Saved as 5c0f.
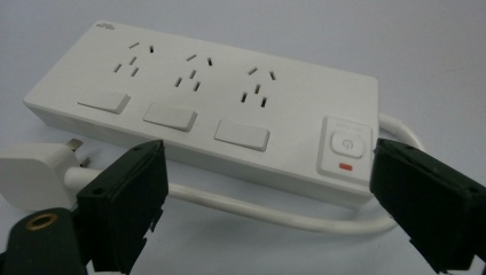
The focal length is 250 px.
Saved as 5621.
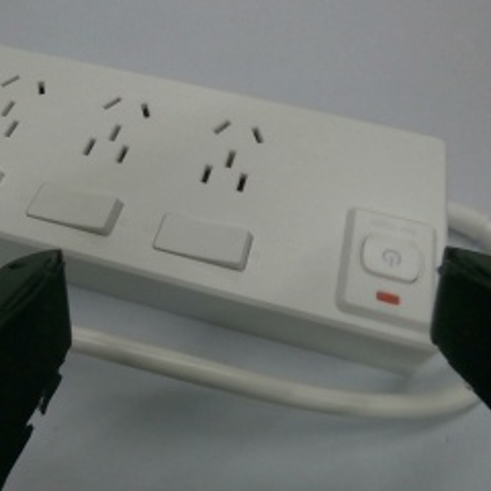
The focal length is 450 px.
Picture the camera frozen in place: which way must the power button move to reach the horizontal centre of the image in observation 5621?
Left
